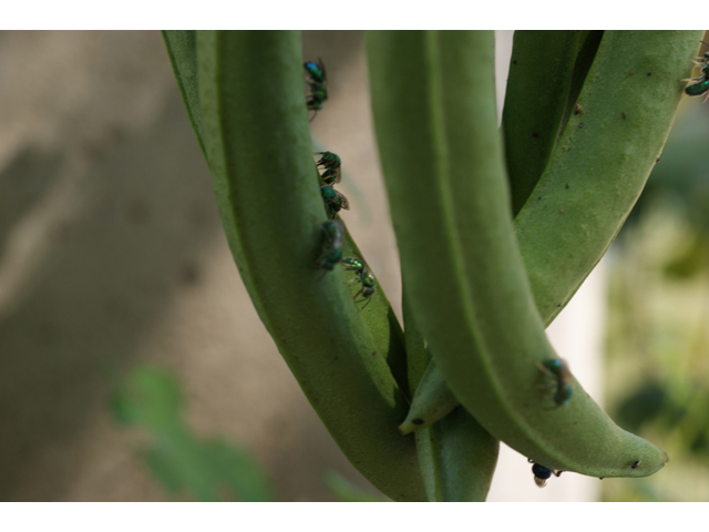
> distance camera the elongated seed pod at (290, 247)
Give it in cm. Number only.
16.3
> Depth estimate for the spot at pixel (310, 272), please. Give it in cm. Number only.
16.4
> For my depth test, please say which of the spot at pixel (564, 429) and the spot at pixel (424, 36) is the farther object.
spot at pixel (564, 429)
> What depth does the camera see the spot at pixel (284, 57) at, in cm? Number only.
15.7
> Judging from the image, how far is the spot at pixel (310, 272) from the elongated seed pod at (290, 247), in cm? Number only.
0.6
